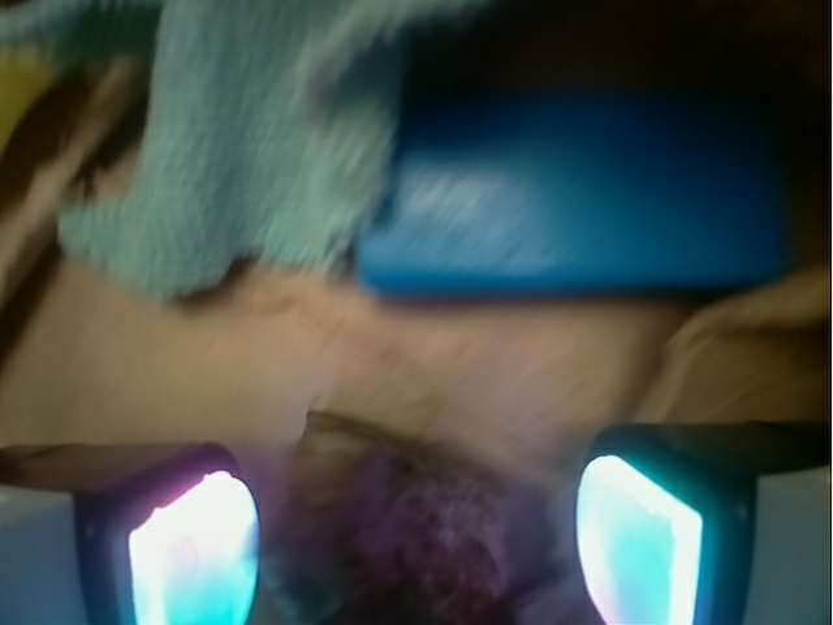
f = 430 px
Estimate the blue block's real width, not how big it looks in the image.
27 mm

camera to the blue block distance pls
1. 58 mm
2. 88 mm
1

